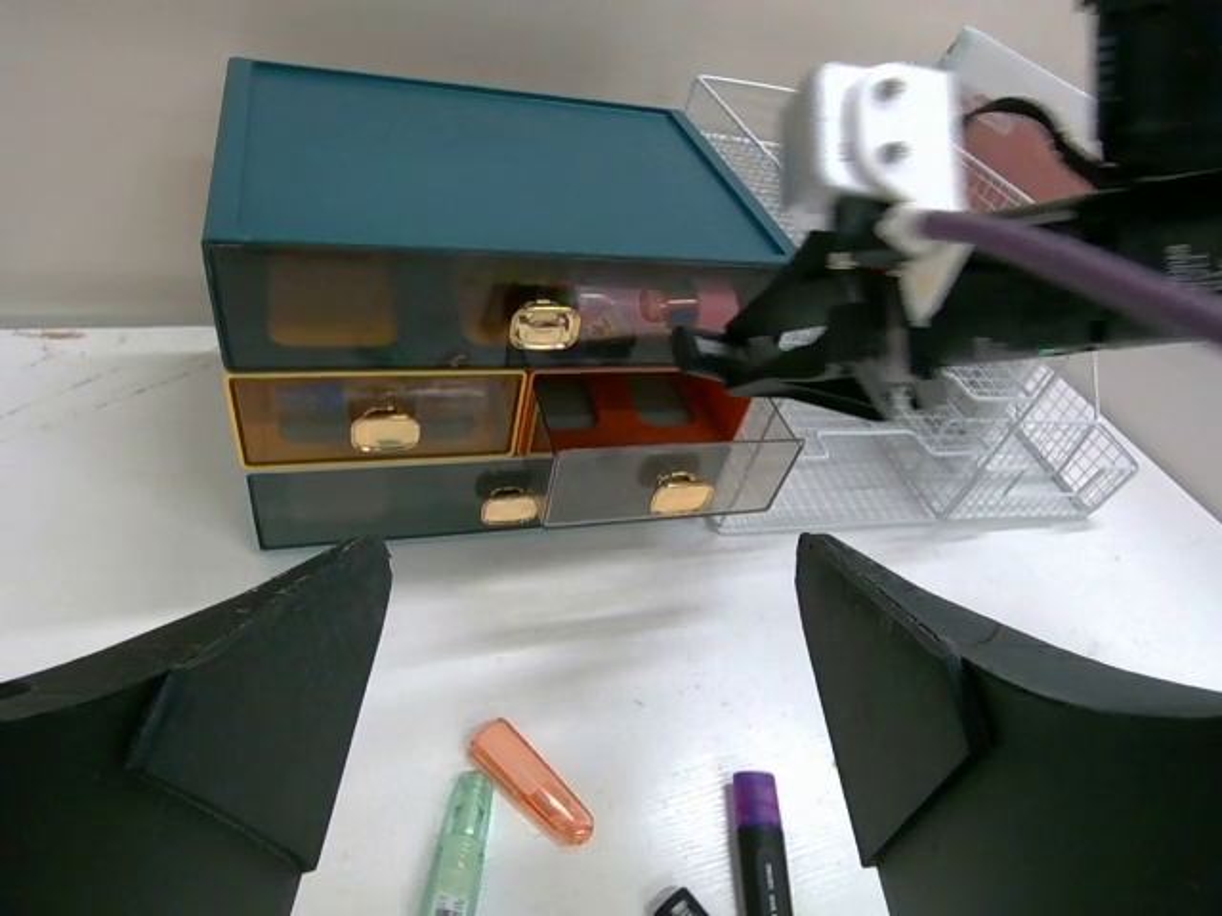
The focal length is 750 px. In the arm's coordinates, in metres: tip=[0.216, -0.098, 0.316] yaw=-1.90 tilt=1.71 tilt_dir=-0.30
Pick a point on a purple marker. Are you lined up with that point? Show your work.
Purple marker: at (758, 840)
Going straight down, the gripper lands: below the picture
Error right in the picture: about 0.149 m
Error up in the picture: about 0.065 m
Picture right, in the arm's axes = (cos(yaw), sin(yaw)) = (cos(-1.90), sin(-1.90)) = (-0.323, -0.946)
Picture up, in the arm's axes = (-sin(yaw), cos(yaw)) = (0.946, -0.323)
Move = error right * picture right + error up * picture up = 0.149 * (-0.323, -0.946) + 0.065 * (0.946, -0.323) = (0.013, -0.162) m
New position = tip + move = (0.216, -0.098) + (0.013, -0.162) = (0.229, -0.260) m
Distance to move = sqrt(0.013^2 + (-0.162)^2) = 0.163 m
Lined up (within 0.02 m)? 0.163 >= 0.02, so no
